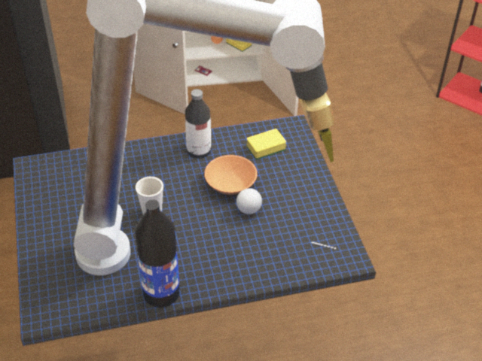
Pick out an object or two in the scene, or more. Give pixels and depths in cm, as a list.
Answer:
- bottle (198,126): 207.6 cm
- ball (248,201): 196.8 cm

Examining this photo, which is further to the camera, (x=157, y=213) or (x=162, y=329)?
(x=162, y=329)

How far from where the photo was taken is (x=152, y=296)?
177.6cm

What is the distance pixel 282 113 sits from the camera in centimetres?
376.4

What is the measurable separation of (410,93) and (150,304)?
96.71 inches

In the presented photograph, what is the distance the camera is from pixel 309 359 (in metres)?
2.787

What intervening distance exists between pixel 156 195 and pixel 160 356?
1063 millimetres

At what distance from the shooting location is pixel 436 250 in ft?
10.367

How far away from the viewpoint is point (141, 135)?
11.926ft

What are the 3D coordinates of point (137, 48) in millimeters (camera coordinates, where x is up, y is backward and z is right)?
(633, -3645, -496)

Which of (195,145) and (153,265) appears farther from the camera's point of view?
(195,145)

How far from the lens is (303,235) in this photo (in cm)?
196.6

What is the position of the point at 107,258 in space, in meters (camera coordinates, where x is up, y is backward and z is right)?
(-0.190, -1.860, -0.326)

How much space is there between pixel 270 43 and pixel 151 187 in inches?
26.54

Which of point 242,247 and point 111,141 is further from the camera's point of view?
point 242,247

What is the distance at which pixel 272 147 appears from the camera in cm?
215.5

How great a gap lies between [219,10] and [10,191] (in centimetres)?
223.4

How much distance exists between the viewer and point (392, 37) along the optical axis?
4.232 m
